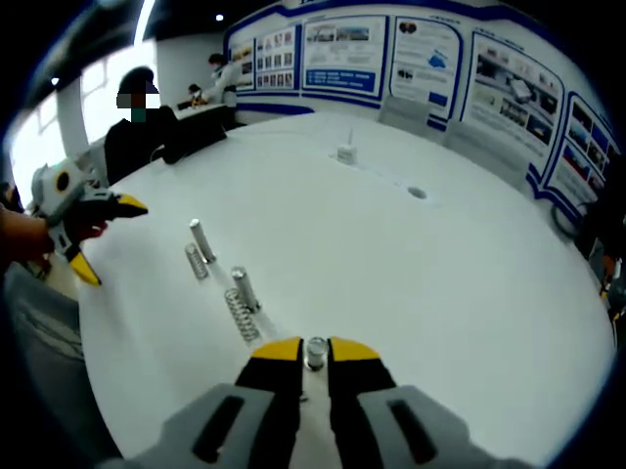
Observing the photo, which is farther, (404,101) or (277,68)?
(277,68)

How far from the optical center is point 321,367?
0.146 metres

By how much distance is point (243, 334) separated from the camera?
16.3cm

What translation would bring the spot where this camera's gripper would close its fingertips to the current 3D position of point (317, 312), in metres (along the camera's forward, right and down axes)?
(0.060, -0.003, 0.005)

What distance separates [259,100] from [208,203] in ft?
11.662

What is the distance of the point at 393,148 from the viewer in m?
0.561

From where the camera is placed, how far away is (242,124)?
3.506m

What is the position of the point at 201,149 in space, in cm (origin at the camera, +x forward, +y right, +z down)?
(52.0, -35.4, -28.5)

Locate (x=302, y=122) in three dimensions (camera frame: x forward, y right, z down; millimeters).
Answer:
(730, -55, -477)

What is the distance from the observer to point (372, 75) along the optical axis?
1.565 metres

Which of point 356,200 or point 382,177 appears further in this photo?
point 382,177

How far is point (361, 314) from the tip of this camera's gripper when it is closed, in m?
0.072

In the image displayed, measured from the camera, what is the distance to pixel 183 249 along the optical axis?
231 mm

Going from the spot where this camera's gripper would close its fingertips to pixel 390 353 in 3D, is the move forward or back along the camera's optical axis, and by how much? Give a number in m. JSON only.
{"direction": "forward", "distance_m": 0.030}

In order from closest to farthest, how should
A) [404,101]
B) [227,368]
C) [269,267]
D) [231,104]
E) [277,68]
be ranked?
1. [227,368]
2. [269,267]
3. [404,101]
4. [231,104]
5. [277,68]

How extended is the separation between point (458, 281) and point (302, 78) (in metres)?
2.948

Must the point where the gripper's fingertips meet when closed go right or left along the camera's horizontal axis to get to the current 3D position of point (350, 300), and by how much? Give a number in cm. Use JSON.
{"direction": "right", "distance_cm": 3.0}

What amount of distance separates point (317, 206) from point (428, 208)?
0.651ft

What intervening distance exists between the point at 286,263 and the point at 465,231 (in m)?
0.299

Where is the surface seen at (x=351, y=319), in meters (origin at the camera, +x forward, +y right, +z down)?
(0.181, 0.033, 0.074)

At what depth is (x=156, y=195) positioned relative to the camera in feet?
1.080

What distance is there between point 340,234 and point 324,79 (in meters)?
2.579

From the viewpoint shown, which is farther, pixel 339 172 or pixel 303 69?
pixel 303 69

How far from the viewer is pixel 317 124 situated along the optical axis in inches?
27.77

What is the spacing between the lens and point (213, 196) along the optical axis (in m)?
0.320

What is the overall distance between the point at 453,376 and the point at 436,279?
0.388 ft

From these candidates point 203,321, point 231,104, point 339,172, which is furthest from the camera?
point 231,104
